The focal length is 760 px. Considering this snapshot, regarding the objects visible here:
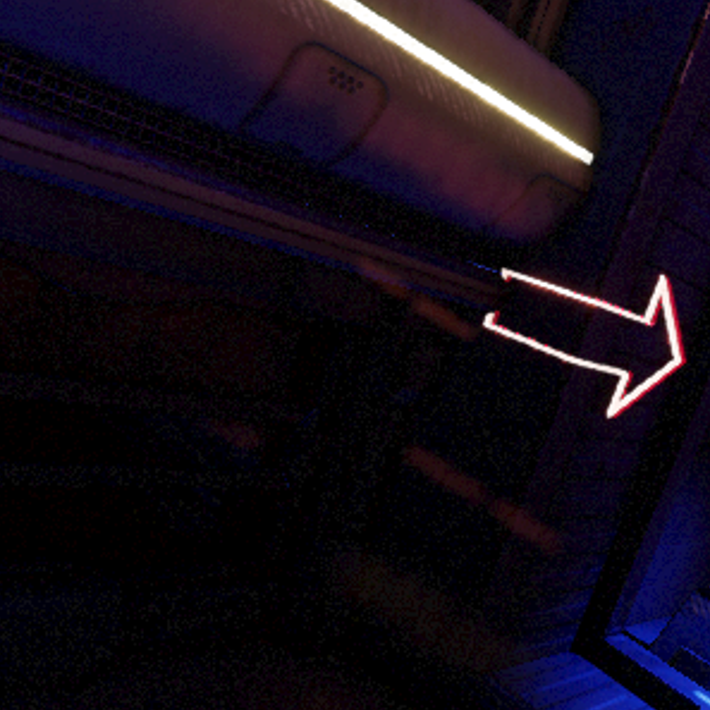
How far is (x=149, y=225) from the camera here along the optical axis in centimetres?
461

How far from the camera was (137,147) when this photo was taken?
147 inches

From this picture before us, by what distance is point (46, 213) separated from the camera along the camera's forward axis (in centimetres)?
427

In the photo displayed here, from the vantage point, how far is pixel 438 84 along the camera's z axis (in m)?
4.10

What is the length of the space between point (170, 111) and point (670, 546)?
7036 mm

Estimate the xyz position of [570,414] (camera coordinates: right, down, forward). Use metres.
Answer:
(1.53, 0.43, 5.22)

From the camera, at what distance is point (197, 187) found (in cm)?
387

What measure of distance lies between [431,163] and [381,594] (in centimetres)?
346

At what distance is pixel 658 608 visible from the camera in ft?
28.0

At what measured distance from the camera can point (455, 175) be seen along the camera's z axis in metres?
4.51

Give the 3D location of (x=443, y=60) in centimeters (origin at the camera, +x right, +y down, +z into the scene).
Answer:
(50, -157, 414)

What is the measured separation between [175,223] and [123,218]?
0.31 meters

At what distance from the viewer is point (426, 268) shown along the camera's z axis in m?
4.96

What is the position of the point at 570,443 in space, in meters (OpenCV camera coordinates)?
(1.57, 0.64, 5.35)

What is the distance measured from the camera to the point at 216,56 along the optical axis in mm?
3451
